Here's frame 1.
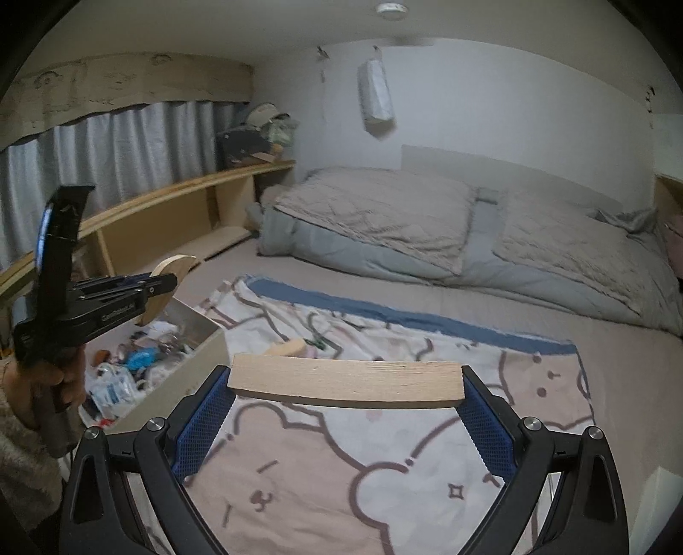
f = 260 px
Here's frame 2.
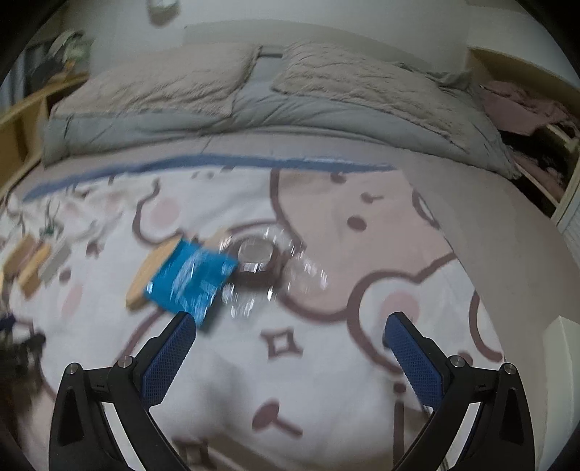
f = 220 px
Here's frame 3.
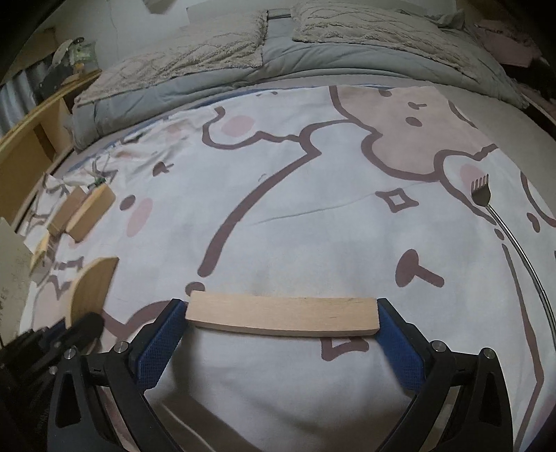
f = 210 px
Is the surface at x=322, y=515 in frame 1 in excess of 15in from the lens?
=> No
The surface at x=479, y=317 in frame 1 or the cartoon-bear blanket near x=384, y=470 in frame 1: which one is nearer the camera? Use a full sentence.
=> In the depth comparison of the surface at x=479, y=317 in frame 1 and the cartoon-bear blanket near x=384, y=470 in frame 1, the closer one is the cartoon-bear blanket near x=384, y=470 in frame 1.
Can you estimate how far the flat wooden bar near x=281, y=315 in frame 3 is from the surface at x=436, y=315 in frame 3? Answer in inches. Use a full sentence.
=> The distance of the surface at x=436, y=315 in frame 3 from the flat wooden bar near x=281, y=315 in frame 3 is about 3.3in.
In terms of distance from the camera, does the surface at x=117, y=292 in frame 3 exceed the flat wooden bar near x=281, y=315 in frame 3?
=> Yes
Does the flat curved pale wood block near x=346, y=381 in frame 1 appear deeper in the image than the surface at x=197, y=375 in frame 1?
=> No
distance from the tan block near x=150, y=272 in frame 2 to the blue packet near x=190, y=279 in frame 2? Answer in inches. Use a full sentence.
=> The distance of the tan block near x=150, y=272 in frame 2 from the blue packet near x=190, y=279 in frame 2 is about 2.0in.
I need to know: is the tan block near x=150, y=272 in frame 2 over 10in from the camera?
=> No
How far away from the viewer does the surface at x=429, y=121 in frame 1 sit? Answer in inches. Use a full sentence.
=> The depth of the surface at x=429, y=121 in frame 1 is 36.3in.
